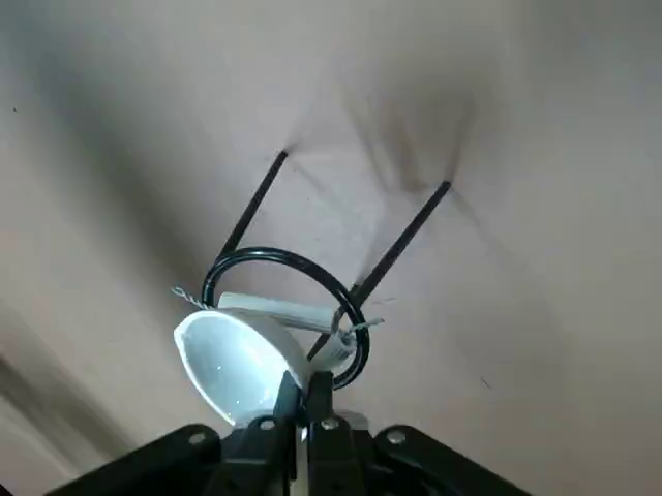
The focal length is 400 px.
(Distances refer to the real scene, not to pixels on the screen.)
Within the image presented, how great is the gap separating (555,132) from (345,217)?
0.14 metres

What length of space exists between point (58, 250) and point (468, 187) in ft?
1.37

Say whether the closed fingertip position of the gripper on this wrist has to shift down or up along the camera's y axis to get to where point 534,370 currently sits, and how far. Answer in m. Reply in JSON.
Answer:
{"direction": "down", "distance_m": 0.037}

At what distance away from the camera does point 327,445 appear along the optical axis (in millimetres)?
98

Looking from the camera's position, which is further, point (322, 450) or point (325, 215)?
point (325, 215)

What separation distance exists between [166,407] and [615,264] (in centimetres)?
52.3

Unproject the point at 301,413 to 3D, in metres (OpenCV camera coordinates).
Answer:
(-0.010, 0.051, 0.124)

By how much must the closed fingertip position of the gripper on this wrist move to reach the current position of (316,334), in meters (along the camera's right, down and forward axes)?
(-0.005, 0.017, 0.184)

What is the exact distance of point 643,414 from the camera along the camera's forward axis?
292mm

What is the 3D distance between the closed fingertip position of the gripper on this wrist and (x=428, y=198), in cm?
15.5

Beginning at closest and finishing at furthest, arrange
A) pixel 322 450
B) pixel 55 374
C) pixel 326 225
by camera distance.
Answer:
pixel 322 450 < pixel 326 225 < pixel 55 374

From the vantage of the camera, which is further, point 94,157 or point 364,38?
point 94,157

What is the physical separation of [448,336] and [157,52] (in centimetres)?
29.4

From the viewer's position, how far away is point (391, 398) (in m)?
0.37

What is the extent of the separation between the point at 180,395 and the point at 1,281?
265 mm

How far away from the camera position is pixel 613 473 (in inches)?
12.99

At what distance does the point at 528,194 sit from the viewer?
9.42 inches

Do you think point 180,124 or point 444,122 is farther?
point 180,124

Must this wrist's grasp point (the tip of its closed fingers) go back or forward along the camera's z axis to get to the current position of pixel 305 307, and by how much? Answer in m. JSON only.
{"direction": "forward", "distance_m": 0.021}

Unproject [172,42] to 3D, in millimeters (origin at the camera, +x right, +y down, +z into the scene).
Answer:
(-106, -138, 264)

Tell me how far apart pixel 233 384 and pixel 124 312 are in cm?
32.4

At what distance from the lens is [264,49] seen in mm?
246

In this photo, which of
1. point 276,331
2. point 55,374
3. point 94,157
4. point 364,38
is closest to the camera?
point 276,331

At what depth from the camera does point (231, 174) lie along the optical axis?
0.30 metres

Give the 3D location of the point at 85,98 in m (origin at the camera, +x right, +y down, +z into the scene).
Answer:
(-0.193, -0.118, 0.310)

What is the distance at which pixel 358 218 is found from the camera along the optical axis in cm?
28.5

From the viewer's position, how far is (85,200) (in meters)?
0.37
